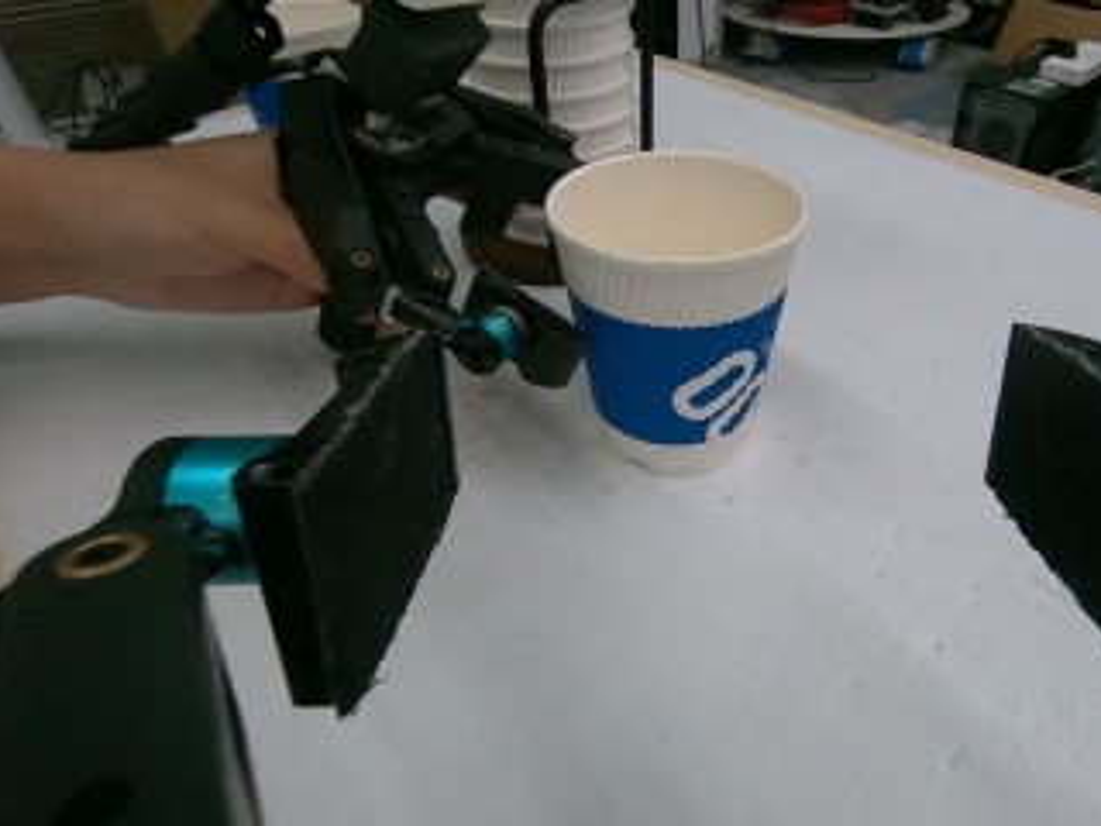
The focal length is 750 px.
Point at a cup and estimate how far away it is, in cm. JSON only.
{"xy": [682, 311], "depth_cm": 21.3}
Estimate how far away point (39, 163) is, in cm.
24.3
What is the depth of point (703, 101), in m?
0.567
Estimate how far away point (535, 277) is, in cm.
36.1
